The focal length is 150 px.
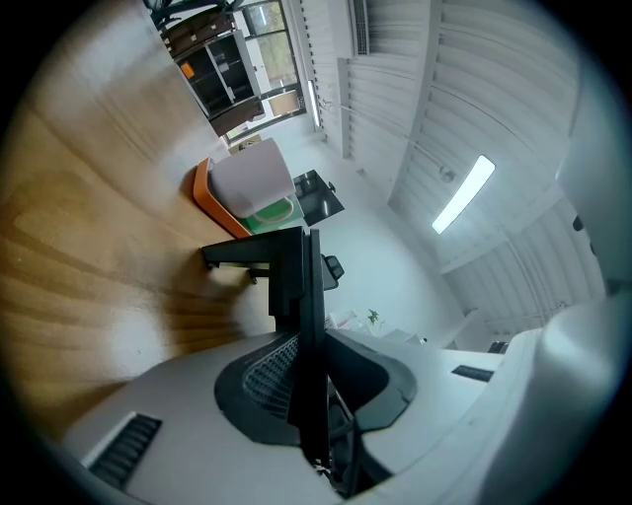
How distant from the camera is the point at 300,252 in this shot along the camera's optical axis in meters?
0.109

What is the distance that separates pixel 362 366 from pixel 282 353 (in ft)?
0.153

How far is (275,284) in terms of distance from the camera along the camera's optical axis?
109mm

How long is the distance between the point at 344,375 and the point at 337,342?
0.071ft

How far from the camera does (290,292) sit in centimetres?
10.5

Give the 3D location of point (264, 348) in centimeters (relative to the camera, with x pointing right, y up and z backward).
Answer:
(-3.0, -5.7, -7.3)

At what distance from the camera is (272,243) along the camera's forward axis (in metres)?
0.115

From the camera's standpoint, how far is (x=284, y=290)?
106 millimetres

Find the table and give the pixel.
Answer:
(89, 266)

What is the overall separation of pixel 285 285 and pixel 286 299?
10 millimetres

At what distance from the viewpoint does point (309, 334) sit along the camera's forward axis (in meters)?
0.098

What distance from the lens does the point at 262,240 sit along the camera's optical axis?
4.69 inches

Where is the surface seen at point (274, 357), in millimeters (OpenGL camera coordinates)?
(-23, -60, -70)

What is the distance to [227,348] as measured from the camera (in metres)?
0.068

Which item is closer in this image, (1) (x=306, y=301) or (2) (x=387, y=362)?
(2) (x=387, y=362)
